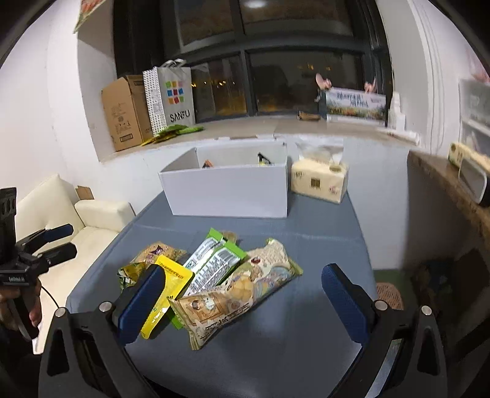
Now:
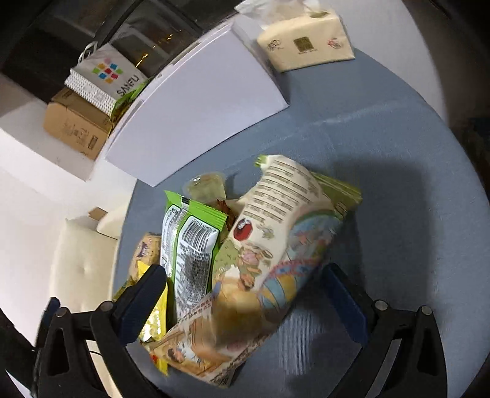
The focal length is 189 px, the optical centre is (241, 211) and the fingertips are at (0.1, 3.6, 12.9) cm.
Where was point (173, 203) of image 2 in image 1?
[212, 236]
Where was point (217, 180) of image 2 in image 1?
[235, 238]
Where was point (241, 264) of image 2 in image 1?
[252, 271]
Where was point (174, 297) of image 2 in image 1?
[191, 282]
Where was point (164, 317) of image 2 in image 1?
[176, 291]
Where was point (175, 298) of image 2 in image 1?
[191, 284]
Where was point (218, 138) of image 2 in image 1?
[233, 212]
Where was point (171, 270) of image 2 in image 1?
[197, 268]
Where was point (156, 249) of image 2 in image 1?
[172, 255]
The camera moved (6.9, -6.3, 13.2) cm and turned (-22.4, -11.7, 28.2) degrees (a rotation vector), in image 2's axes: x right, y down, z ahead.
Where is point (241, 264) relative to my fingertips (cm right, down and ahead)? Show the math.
In image 1: (252, 271)
Lens distortion: small
Without the rotation = (252, 271) rotated by (22.4, 11.7, -28.2) degrees = (299, 177)
Shift in y = 177 - 264 = -87 px
Pixels from centre = 177 - 211 = -34 px
Depth = (focal length * move down - pixels from centre * move ahead) / shift = (189 * (-6.3) - (-34) * 13.2) / (-87) = (-1190.7 - (-448.8)) / (-87) = -741.9 / (-87) = 8.5 cm
Right of the camera = (x - centre x) * depth / focal length = (241 - 241) * 8.5 / 189 = 0.0 cm
Down from the camera = (y - centre y) * depth / focal length = (264 - 211) * 8.5 / 189 = 2.4 cm
From the fingertips = (right, down, depth) - fingertips = (0.0, 2.4, 8.5) - (0.1, 3.6, 12.9) = (-0.1, -1.2, -4.4) cm
Would the fingertips close on that exact spot? no
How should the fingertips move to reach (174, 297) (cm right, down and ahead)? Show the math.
In image 1: (191, 282)
Lens distortion: large, but it mostly cancels out here
Without the rotation = (191, 282) rotated by (22.4, 11.7, -28.2) degrees = (250, 212)
Shift in y = 212 - 297 = -85 px
Pixels from centre = 212 - 211 = 1 px
Depth = (focal length * move down - pixels from centre * move ahead) / shift = (189 * (-6.3) - 1 * 13.2) / (-85) = (-1190.7 - 13.2) / (-85) = -1203.9 / (-85) = 14.2 cm
Right of the camera ~ -5.6 cm
Down from the camera ~ 7.3 cm
From the fingertips = (right, down, depth) - fingertips = (-5.6, 7.3, 14.2) - (0.1, 3.6, 12.9) = (-5.7, 3.7, 1.3) cm
Would the fingertips close on that exact spot? no
